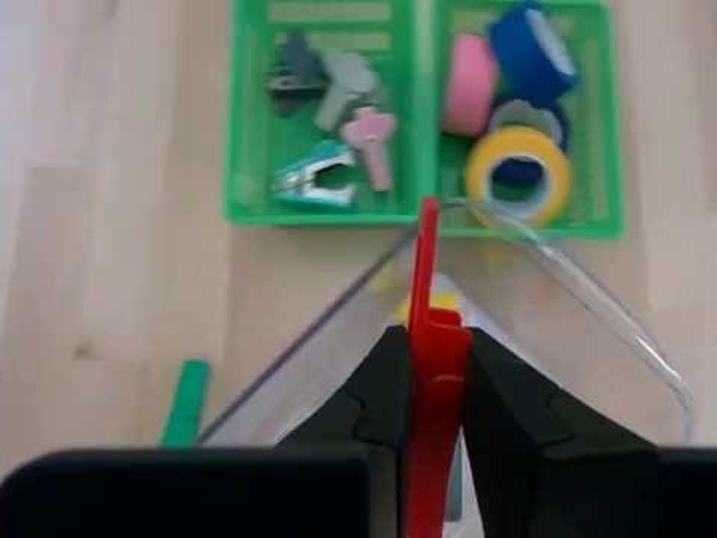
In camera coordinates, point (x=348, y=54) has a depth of 30.2 centimetres.
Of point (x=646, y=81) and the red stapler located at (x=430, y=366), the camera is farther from point (x=646, y=81).
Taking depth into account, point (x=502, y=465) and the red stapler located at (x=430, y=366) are 2.5 centimetres apart.
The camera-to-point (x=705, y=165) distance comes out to 32.8 centimetres.
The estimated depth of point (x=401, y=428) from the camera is 6.4 centimetres.
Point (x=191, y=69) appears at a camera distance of 35.1 centimetres.
